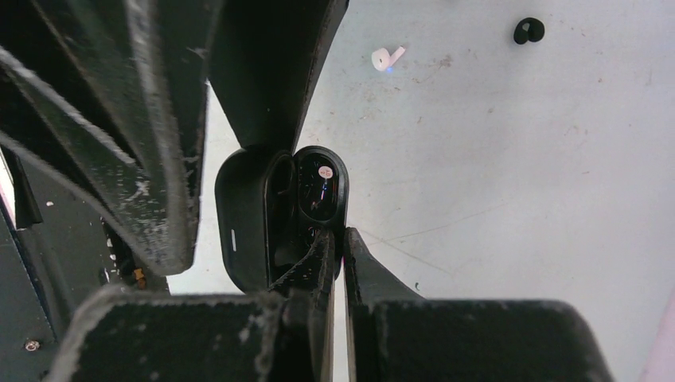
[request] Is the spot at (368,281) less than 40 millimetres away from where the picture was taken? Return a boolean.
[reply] False
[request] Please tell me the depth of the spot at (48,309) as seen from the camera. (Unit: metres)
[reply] 0.283 metres
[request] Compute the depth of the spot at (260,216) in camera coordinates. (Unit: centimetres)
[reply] 11.7 centimetres
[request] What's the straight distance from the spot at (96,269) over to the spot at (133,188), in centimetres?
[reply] 26.0 centimetres
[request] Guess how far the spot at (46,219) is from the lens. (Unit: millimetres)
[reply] 260 millimetres
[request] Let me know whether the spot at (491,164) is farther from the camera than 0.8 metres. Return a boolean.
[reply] False
